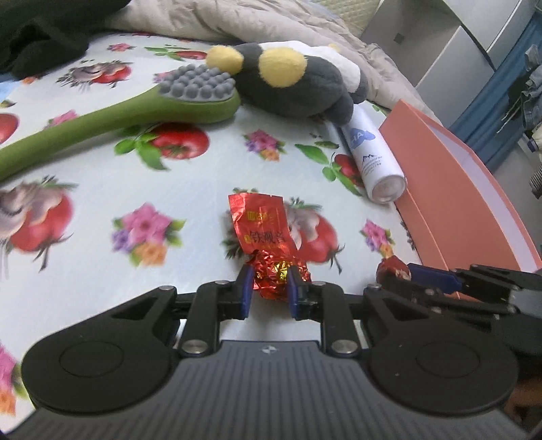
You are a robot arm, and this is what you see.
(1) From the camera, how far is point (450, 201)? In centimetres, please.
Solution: Approximately 26.4 centimetres.
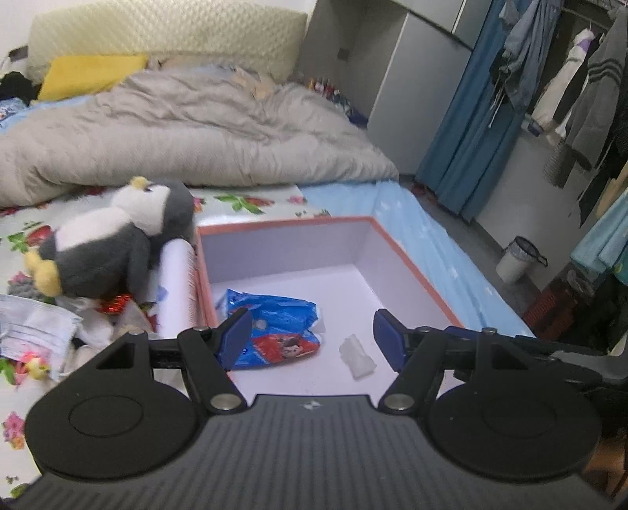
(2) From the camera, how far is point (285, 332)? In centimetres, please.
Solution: Approximately 38.2 centimetres.
